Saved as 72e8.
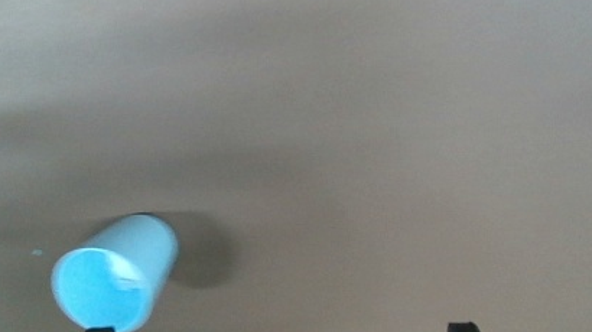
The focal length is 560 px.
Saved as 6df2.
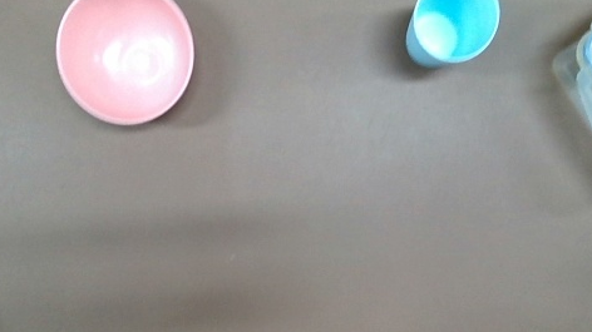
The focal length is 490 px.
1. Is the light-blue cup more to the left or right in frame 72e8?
Left
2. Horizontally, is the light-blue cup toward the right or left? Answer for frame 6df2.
Right
